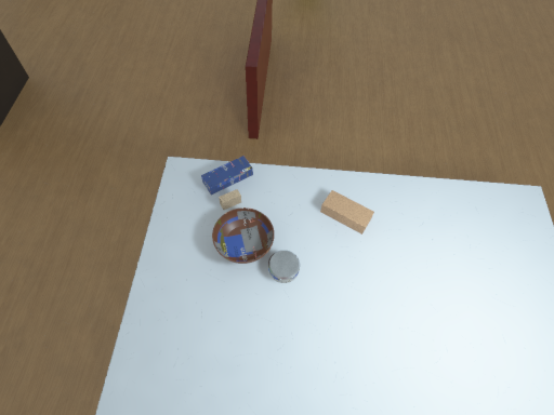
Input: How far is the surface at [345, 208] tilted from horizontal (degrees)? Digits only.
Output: 0
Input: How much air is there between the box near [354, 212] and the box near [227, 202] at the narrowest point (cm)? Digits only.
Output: 23.5
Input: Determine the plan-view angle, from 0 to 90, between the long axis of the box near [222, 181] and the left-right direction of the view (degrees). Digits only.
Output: 32
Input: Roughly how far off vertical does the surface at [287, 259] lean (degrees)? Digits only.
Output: 90
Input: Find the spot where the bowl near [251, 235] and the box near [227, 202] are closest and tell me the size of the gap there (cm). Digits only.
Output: 3.9
